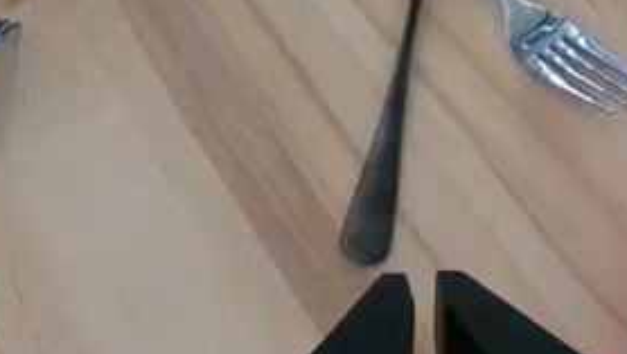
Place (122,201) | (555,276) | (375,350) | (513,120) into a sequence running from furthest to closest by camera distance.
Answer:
(122,201) > (513,120) > (555,276) > (375,350)

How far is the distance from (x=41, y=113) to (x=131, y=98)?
4.1 centimetres

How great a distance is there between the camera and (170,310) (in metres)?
0.286

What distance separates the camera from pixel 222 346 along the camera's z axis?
277mm

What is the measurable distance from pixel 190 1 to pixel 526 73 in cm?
15.0

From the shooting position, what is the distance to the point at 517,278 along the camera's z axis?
262mm

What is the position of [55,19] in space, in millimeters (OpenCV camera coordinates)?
(-117, -72, 340)

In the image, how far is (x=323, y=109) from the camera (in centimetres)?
29.9

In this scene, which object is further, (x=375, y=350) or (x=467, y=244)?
(x=467, y=244)

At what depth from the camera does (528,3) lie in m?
0.294

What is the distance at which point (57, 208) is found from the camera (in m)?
0.309

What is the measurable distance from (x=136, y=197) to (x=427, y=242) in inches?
4.71

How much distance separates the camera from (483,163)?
0.278 m

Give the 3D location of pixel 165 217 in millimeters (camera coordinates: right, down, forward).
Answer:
(-59, 16, 298)

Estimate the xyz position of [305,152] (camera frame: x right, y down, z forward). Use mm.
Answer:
(-3, -10, 295)

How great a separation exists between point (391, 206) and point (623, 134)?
92 mm

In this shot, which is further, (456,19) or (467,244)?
(456,19)

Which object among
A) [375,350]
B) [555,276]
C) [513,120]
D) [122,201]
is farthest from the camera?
[122,201]

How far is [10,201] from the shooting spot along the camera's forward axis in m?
0.315

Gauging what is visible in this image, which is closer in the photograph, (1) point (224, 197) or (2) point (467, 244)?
(2) point (467, 244)

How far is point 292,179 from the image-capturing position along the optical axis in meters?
0.292

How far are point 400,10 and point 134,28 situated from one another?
11.8cm

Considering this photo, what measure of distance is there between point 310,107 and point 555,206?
105mm
